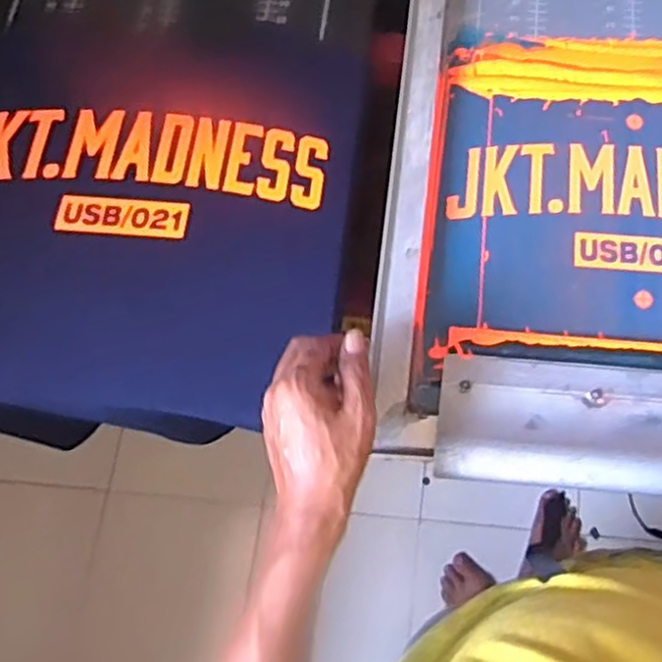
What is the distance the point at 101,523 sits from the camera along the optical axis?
1.461m

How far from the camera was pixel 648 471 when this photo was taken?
0.503 meters

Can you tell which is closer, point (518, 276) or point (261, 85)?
point (518, 276)

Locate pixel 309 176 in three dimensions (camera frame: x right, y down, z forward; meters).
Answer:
(-0.017, -0.148, 0.648)

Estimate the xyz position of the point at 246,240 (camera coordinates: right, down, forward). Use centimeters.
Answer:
(-7.3, -8.8, 65.9)

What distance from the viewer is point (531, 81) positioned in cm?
62.6

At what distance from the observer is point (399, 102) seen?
62.5 centimetres

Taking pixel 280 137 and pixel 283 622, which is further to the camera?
pixel 280 137

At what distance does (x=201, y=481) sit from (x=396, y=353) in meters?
0.936

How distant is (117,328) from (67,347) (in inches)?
1.77

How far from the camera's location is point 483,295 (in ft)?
1.981

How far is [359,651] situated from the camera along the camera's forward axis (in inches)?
49.92

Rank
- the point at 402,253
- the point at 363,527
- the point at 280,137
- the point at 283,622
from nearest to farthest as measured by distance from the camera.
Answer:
the point at 283,622 → the point at 402,253 → the point at 280,137 → the point at 363,527

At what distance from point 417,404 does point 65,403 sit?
1.070ft

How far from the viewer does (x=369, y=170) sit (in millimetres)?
625

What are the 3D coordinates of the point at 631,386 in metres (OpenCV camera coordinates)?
(0.242, 0.044, 0.536)

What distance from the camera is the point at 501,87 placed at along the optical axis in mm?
631

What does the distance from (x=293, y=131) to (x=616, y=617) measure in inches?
19.01

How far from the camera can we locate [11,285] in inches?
26.76

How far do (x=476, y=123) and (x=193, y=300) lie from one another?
312 millimetres

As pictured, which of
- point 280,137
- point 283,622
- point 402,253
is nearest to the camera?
point 283,622

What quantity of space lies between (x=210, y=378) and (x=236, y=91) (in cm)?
27.5
